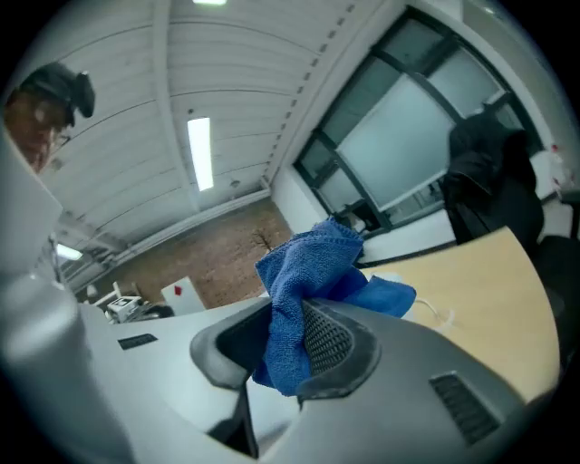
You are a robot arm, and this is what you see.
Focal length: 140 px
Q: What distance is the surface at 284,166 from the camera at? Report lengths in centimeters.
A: 295.3
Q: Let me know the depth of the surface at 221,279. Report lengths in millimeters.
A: 2739
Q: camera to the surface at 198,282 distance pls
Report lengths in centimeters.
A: 252.3
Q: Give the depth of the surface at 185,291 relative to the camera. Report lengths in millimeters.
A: 1897
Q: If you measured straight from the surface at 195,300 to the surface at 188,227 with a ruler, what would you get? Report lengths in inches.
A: 61.4
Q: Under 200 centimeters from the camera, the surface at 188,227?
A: No.
